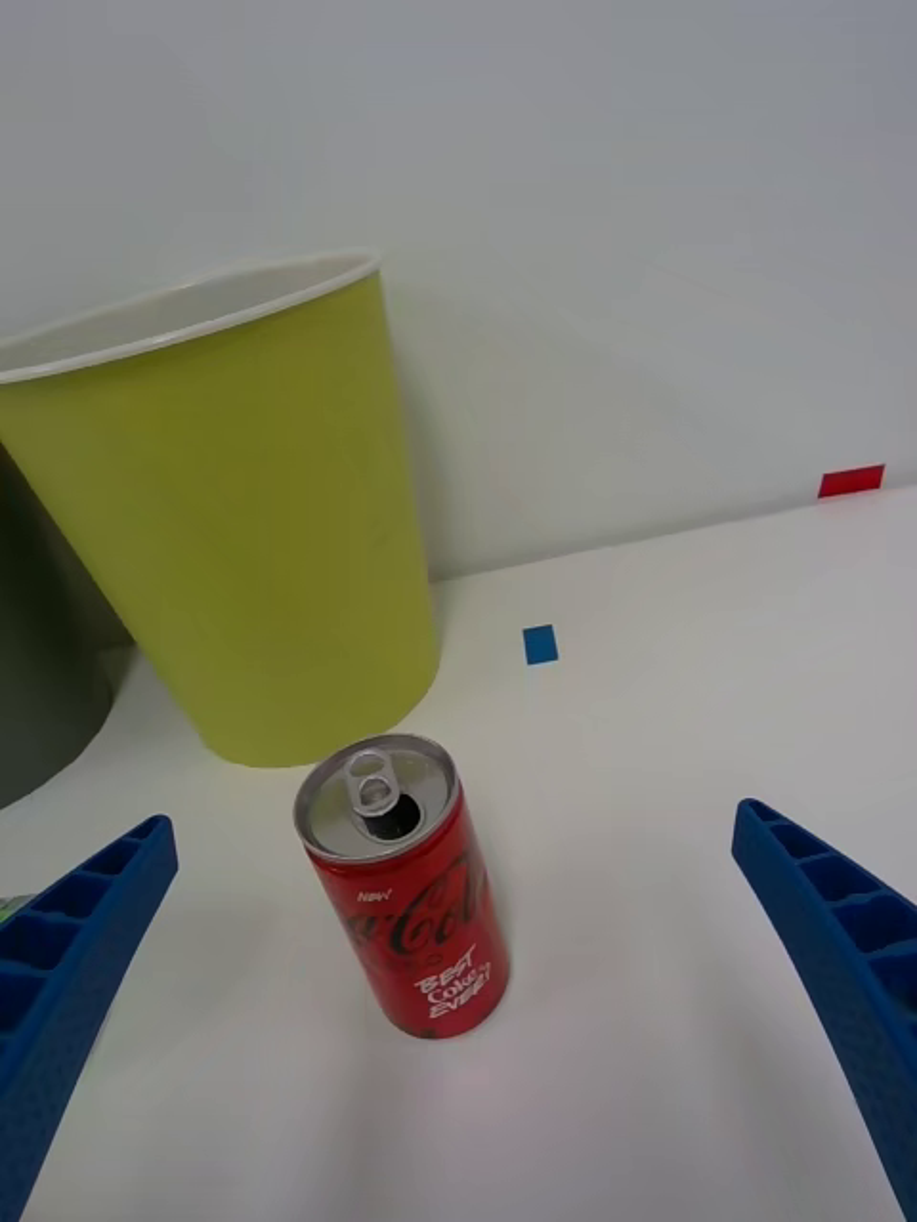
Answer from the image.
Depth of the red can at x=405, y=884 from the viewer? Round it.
22 centimetres
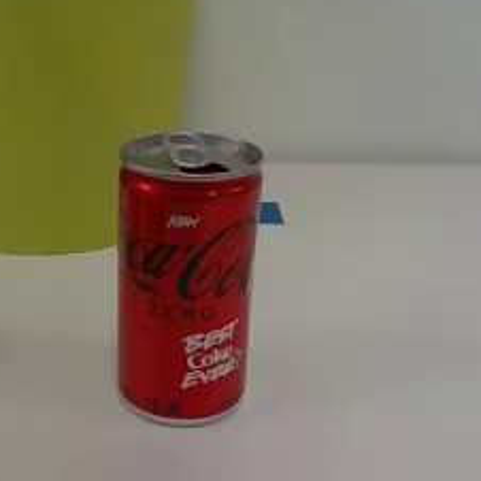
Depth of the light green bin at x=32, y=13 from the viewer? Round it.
41 centimetres
